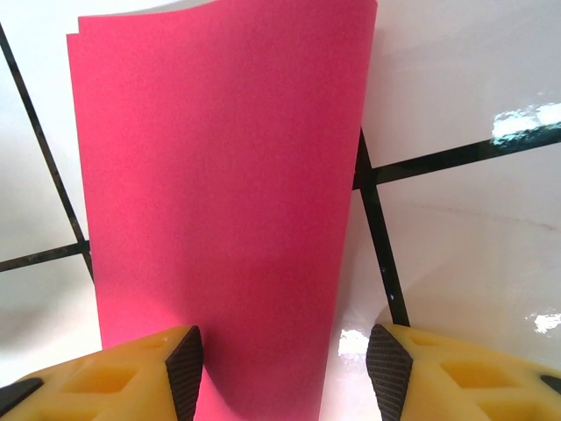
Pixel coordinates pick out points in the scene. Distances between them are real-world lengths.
The straight-line distance between pixel (334,304) and pixel (61,171) is 10 centimetres.
The real-world distance between pixel (72,283) and pixel (303,263) is approximately 9 centimetres.
Relative to the camera, pixel (559,196) sits at a depth of 7 centimetres.
The distance from the camera to pixel (334,304) is 9 centimetres.
The range from the camera to pixel (303,263) is 9 centimetres.
